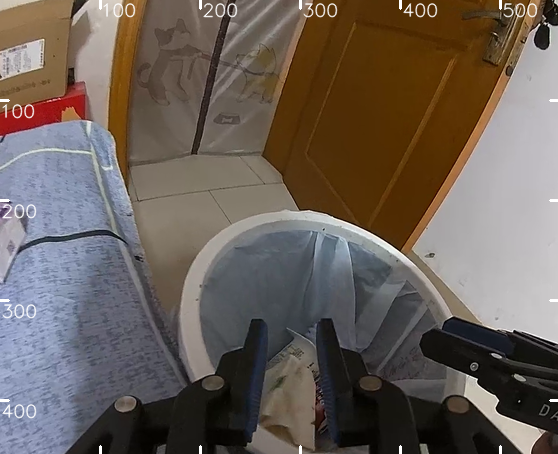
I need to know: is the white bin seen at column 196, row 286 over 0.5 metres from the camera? No.
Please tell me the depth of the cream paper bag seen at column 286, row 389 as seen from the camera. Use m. 0.230 metres.
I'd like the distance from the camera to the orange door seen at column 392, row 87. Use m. 0.740 metres.
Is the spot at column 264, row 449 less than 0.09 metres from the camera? No.
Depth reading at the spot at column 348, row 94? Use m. 0.944 metres.
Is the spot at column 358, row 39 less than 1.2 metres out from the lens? Yes.
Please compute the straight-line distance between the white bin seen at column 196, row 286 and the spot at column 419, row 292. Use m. 0.220 metres.
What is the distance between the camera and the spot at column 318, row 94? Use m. 1.120 metres.
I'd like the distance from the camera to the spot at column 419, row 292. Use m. 0.271 metres.
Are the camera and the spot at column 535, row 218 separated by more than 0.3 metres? Yes.
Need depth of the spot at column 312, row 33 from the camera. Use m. 1.124 metres.
